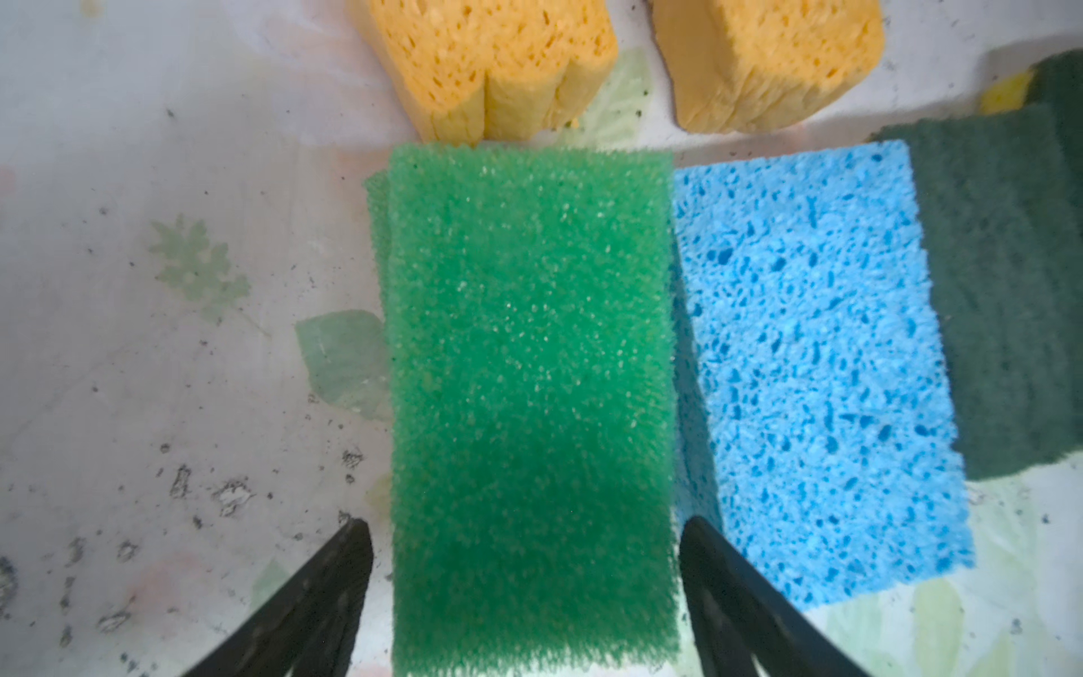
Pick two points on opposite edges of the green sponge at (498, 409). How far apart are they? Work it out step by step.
Real size ~ 6.6 cm
Opposite edges: (394, 411), (674, 407)
Apparent size = sqrt((674 - 394)**2 + (411 - 407)**2) = 280 px
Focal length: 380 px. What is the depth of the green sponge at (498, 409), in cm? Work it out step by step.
Distance = focal length * real size / apparent size = 380 * 6.6 / 280 = 9.0 cm
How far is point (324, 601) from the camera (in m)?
0.074
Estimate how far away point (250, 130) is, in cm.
12.4
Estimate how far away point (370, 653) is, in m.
0.124
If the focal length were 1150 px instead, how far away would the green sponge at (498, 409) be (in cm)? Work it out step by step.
Distance = focal length * real size / apparent size = 1150 * 6.6 / 280 = 27.1 cm
